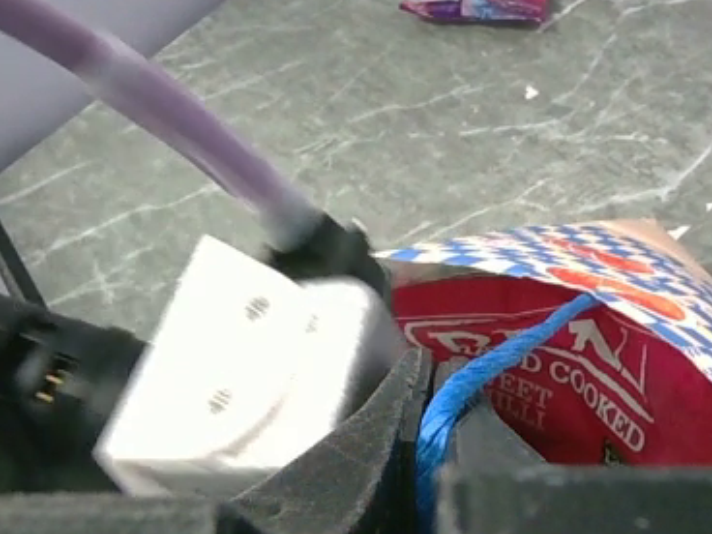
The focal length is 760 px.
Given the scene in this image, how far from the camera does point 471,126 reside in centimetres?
63.4

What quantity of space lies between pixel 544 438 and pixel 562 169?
0.27 meters

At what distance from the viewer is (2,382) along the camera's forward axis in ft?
0.68

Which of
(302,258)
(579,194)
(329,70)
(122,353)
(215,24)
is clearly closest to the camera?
(302,258)

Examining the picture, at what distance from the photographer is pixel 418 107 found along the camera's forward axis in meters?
0.66

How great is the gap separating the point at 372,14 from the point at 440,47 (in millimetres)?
85

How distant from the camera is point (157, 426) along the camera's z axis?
0.14 metres

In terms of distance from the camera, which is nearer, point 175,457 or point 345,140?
point 175,457

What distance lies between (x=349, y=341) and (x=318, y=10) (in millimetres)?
664

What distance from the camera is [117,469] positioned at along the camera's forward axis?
5.65 inches

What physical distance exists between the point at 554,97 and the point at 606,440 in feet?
1.16

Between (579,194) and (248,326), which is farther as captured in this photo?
(579,194)

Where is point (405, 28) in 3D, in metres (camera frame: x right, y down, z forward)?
(0.047, -0.221, 0.706)

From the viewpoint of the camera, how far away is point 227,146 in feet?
0.47

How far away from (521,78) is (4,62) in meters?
0.48

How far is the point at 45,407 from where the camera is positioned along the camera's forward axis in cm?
20.6

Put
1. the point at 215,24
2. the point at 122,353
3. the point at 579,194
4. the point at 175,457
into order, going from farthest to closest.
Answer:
1. the point at 215,24
2. the point at 579,194
3. the point at 122,353
4. the point at 175,457

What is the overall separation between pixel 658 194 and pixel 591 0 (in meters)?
0.21

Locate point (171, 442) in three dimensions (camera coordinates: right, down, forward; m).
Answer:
(-0.031, 0.030, 0.136)

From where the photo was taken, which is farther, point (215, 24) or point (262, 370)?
point (215, 24)

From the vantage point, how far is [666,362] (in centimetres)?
30.2

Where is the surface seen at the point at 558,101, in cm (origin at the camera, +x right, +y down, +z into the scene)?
(16.7, -13.7, 61.5)

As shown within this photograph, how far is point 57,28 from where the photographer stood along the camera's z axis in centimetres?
12.6
